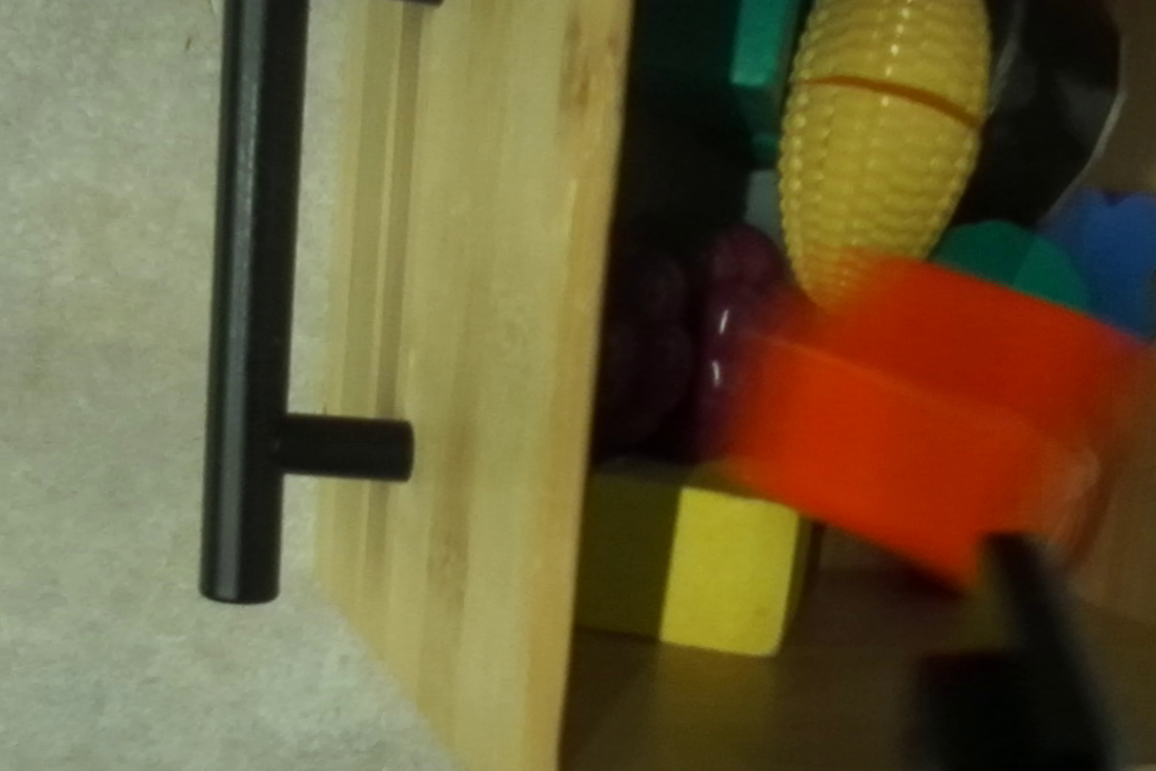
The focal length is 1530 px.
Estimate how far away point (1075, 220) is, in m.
0.34
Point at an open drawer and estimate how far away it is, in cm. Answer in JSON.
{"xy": [478, 351], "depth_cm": 21.7}
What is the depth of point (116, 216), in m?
0.29
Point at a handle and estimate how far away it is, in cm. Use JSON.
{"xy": [256, 236], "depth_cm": 23.3}
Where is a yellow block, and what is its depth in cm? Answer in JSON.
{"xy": [697, 561], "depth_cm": 28.0}
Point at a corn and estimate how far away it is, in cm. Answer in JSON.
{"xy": [886, 107], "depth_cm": 28.0}
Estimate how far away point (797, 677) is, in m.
0.27
